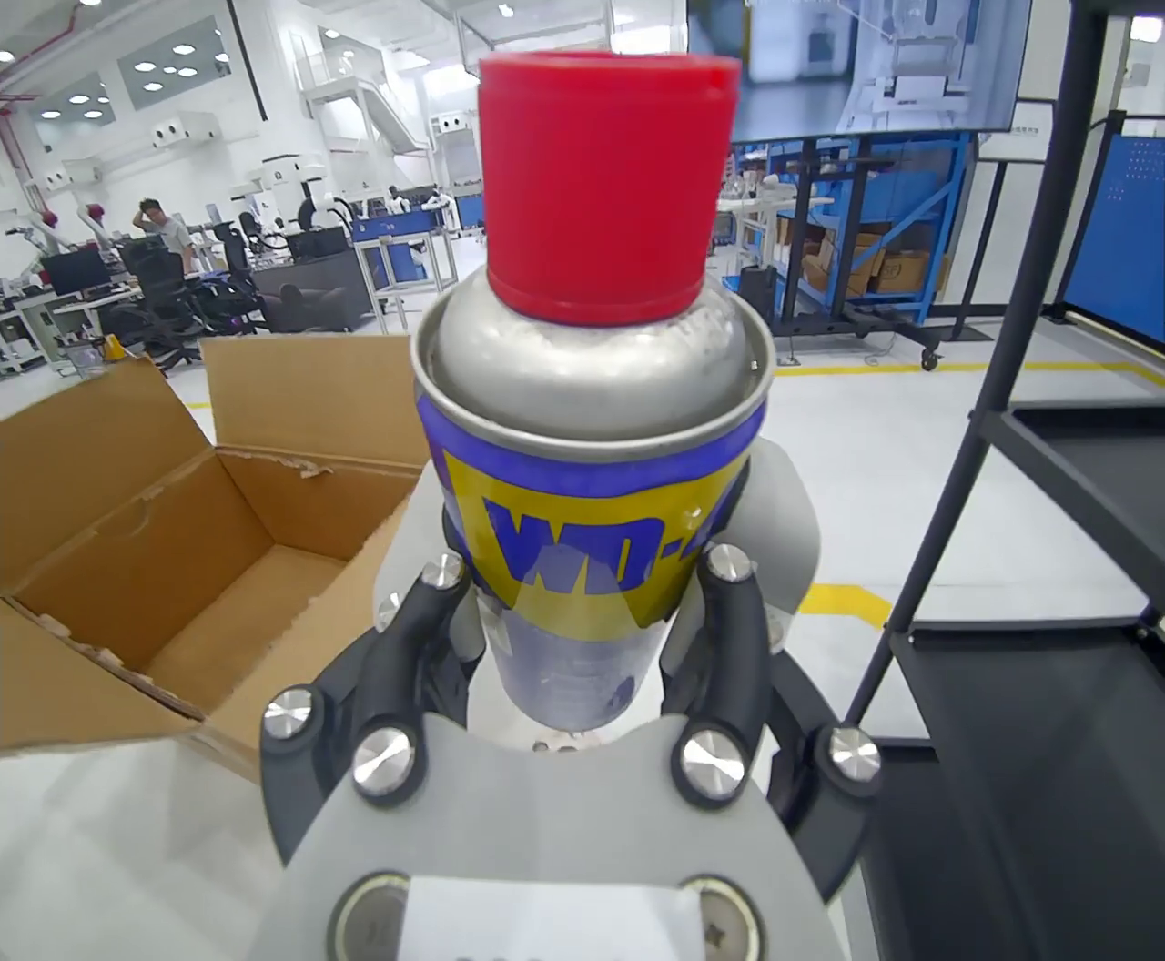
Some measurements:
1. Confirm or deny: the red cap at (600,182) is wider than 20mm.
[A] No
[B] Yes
[B]
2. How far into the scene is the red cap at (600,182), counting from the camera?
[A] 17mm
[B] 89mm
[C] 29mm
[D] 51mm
[D]
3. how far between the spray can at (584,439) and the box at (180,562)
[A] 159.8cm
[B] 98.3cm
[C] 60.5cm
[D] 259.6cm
[C]
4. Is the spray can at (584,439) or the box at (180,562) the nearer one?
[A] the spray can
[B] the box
[A]
